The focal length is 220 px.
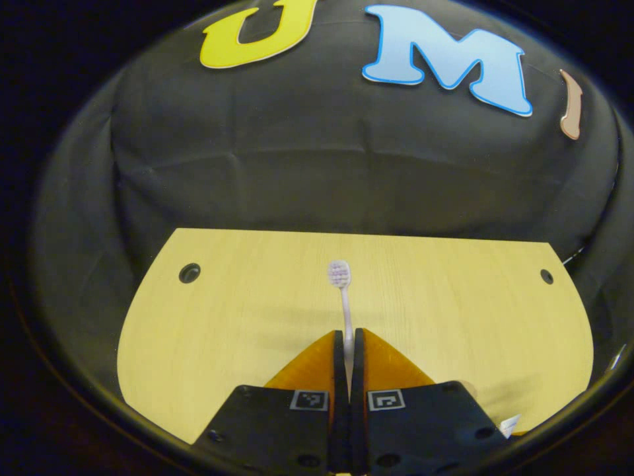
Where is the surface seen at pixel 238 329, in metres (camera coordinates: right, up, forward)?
(-0.136, -0.171, 0.308)

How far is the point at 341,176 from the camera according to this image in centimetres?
44.5

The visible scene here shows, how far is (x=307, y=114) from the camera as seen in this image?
0.362 meters

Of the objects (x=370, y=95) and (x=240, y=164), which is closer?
(x=370, y=95)

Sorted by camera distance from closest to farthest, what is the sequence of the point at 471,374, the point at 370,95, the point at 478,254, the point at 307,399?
the point at 307,399 < the point at 471,374 < the point at 370,95 < the point at 478,254

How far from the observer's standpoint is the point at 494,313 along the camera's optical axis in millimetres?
281

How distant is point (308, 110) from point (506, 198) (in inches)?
22.30

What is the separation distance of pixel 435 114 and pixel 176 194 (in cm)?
70.9

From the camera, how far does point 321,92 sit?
0.323 meters

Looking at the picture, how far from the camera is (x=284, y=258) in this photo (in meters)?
0.432

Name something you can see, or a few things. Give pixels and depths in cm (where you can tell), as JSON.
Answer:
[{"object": "pale toothbrush", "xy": [345, 301]}, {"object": "wooden desktop", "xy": [447, 310], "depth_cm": 31.1}]

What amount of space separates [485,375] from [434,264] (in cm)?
29.2

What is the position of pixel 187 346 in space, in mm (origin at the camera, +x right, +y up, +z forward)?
(-237, -209, 273)

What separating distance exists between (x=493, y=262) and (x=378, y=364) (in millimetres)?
499

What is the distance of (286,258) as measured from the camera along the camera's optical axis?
43.2 cm

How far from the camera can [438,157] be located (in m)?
0.370

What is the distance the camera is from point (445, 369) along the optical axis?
0.738 ft

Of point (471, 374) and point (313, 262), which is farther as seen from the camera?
point (313, 262)
